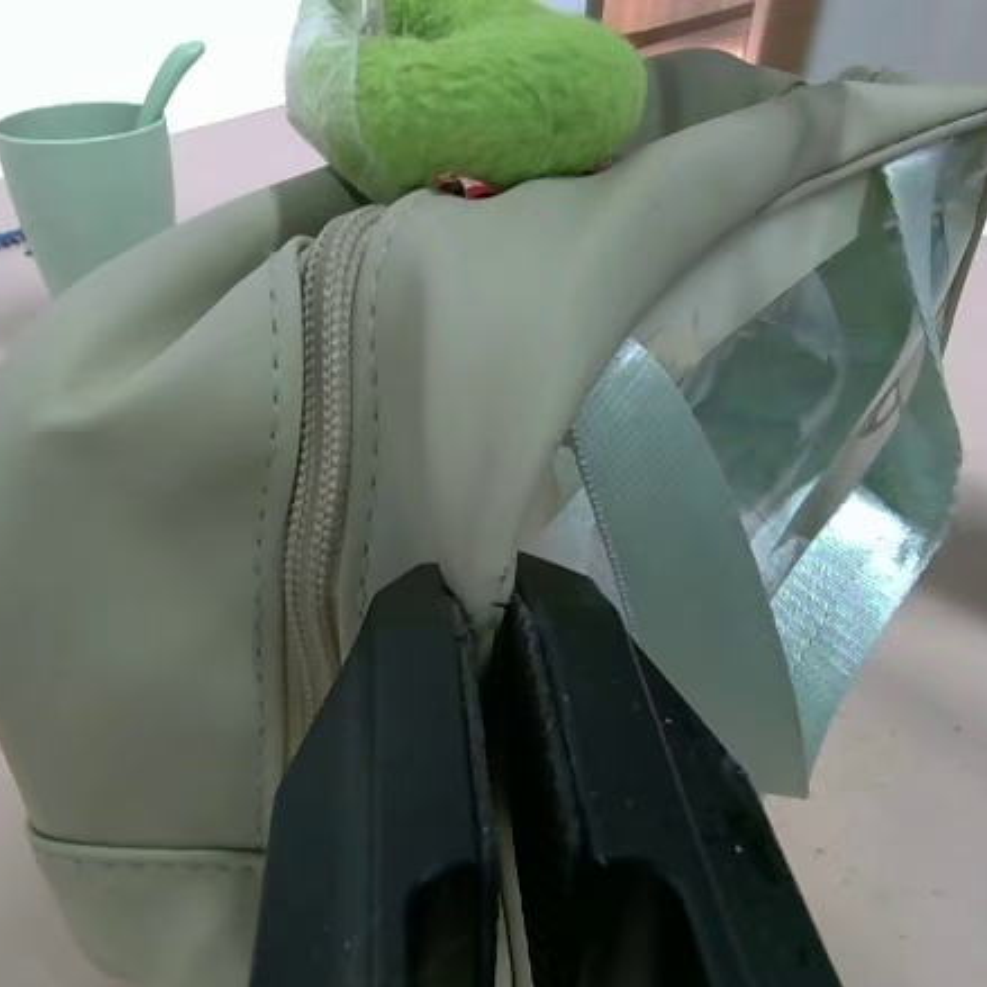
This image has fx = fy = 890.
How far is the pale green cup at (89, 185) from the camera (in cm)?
37.0
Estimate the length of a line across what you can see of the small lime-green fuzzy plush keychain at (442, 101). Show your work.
True span: about 5.4 cm
Opposite edges: (288, 101), (644, 101)
Apparent span = 644 - 288 = 356 px
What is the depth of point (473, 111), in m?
0.119
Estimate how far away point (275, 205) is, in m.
0.136
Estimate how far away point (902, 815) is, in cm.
22.4
